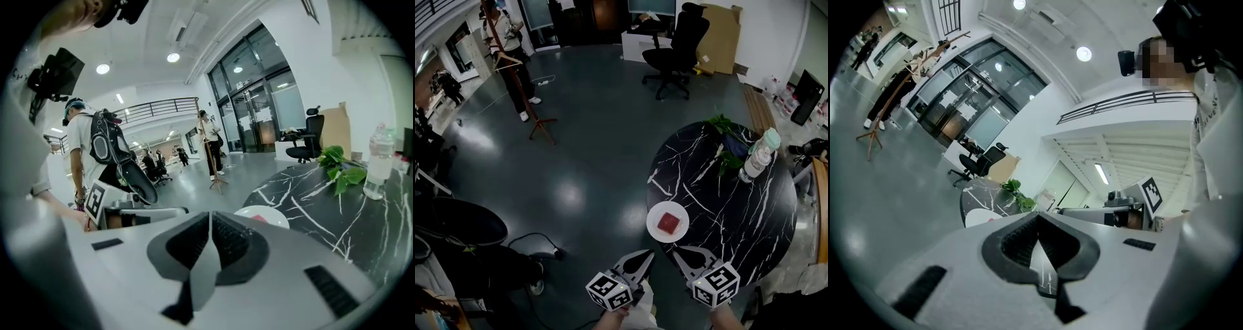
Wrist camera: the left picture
Say which is nearer to the lens: the plate located at x=265, y=212 or pixel x=262, y=135. The plate located at x=265, y=212.
Estimate the depth separation of pixel x=223, y=74 relative to pixel x=260, y=83. Measure in meters. 0.88 m.
From the camera, how far is pixel x=184, y=99 (meters)? 4.53 m.
How far away does pixel x=159, y=187 sit from the point where this was shot (meters)? 2.96 m.
Can you measure pixel x=260, y=83 to the plate located at x=265, y=212 (meters)? 3.99 m.
Estimate the distance from the camera to pixel x=223, y=201. Measure in meters. 1.49 m.
Quick one: depth of pixel x=291, y=193 (meters)? 0.26 m.
